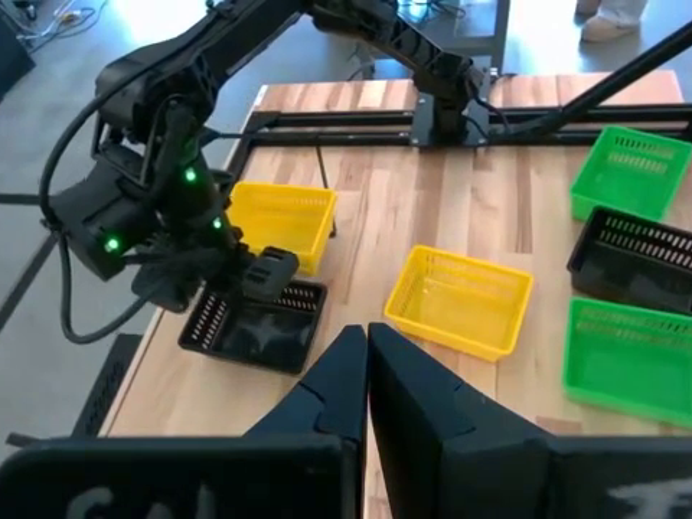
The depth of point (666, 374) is twenty-one inches.
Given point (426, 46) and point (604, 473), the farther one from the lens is point (426, 46).
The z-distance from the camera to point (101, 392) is thirty-seven inches.
